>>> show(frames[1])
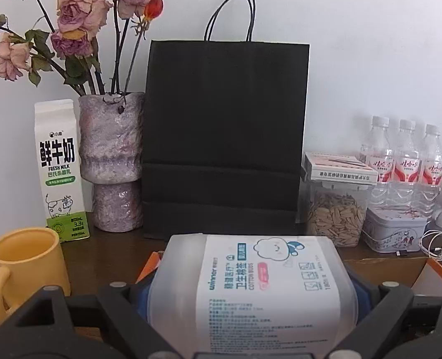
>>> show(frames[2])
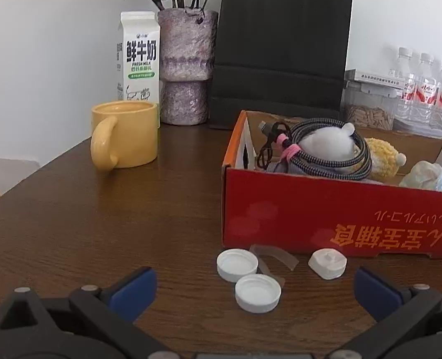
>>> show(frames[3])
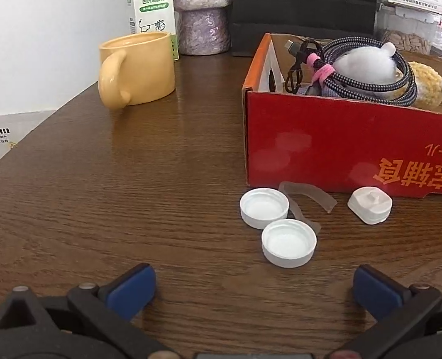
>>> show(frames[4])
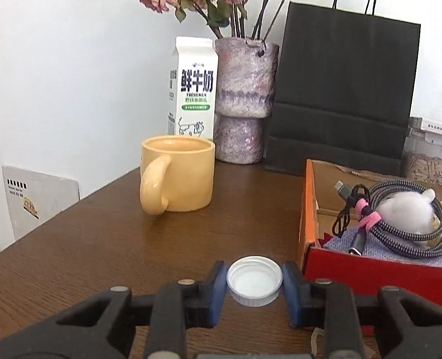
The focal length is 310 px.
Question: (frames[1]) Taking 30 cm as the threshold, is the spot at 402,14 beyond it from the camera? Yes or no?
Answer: yes

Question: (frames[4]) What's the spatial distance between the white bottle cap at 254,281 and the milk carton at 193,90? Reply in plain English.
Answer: ~44.9 cm

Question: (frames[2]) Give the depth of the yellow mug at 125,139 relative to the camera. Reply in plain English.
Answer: The yellow mug at 125,139 sits about 38.8 cm away.

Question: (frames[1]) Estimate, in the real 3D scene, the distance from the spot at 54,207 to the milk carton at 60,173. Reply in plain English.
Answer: roughly 5.7 cm

